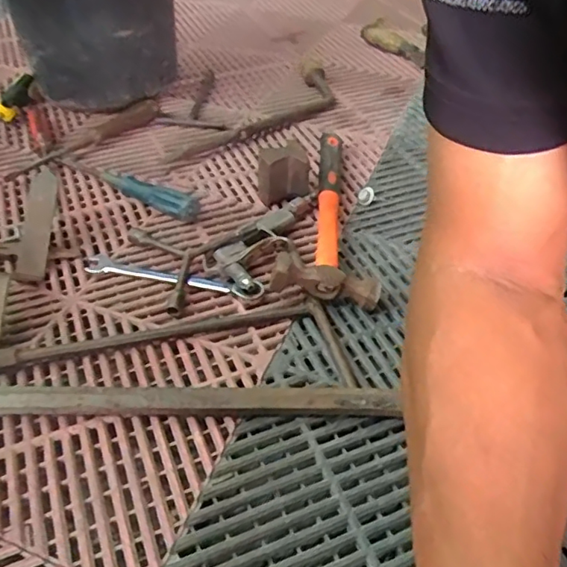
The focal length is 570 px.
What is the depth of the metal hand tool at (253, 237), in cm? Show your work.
Opposite edges: (307, 196), (244, 295)
Actual span across the line of sight ≈ 11.9 cm
Span in pixels = √((307 - 244)² + (295 - 196)²) = 117 px
Depth = focal length · actual span / span in pixels = 570 · 11.9 / 117 = 58.0 cm
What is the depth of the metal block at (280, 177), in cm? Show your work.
Opposite edges: (286, 140), (286, 200)
Actual span across the line of sight ≈ 6.6 cm
Span in pixels = 200 - 140 = 60 px
Depth = focal length · actual span / span in pixels = 570 · 6.6 / 60 = 62.7 cm
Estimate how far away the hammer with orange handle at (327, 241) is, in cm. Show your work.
Opposite edges: (325, 133), (325, 300)
Actual span across the line of sight ≈ 17.9 cm
Span in pixels = 300 - 133 = 167 px
Depth = focal length · actual span / span in pixels = 570 · 17.9 / 167 = 61.1 cm
